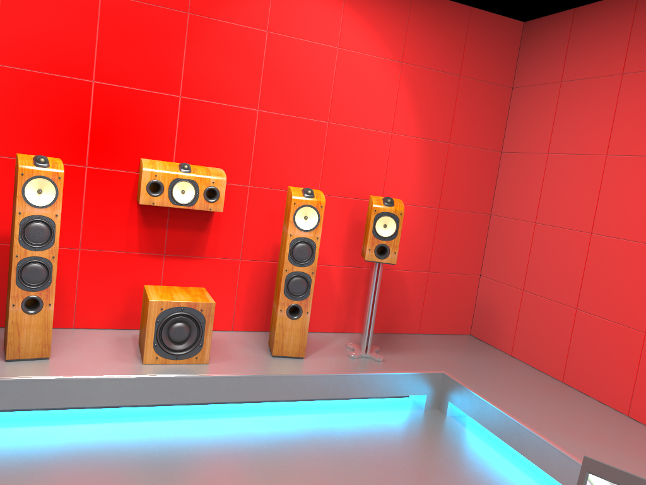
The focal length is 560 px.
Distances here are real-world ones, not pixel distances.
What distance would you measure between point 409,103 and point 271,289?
1670 millimetres

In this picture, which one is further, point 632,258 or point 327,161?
point 327,161

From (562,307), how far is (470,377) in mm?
815

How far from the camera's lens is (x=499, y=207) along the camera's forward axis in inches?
174

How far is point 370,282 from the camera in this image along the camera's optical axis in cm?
366

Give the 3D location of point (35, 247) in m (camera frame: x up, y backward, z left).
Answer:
(-0.03, -2.81, 1.44)

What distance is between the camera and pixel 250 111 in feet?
11.9

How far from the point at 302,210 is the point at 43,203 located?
1.39 metres

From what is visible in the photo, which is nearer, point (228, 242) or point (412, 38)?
point (228, 242)

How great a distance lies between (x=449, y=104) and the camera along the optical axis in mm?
4182

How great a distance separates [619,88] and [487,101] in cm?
102

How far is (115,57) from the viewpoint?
3.29 m

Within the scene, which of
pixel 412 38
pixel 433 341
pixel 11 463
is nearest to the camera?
pixel 11 463

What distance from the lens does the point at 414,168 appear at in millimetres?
4162

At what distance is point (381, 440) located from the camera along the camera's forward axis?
308cm

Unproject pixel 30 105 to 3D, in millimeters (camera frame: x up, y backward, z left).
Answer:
(775, -3174, 1659)

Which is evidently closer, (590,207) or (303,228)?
(303,228)

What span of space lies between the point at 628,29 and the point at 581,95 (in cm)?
46

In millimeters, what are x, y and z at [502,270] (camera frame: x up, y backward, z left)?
(-217, -4317, -1385)

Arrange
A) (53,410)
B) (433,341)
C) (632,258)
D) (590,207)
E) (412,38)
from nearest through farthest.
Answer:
(53,410) < (632,258) < (590,207) < (412,38) < (433,341)

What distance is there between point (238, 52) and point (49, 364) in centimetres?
213

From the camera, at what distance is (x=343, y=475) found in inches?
105

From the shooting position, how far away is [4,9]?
10.0 feet
